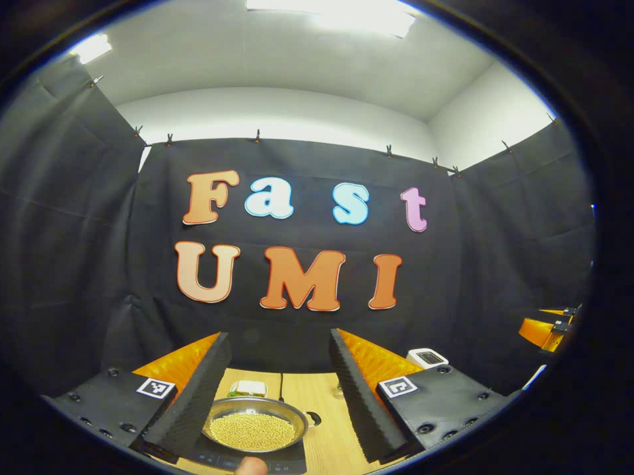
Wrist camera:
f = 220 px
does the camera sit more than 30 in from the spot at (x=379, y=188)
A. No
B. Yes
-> B
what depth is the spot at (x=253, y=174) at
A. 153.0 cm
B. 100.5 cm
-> B
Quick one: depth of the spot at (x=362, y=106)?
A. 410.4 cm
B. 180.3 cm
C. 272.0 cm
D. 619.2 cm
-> B
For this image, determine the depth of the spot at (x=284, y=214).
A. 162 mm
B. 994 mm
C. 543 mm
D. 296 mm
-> B
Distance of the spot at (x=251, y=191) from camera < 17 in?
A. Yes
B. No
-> B
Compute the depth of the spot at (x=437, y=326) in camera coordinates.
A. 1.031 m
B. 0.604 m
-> A
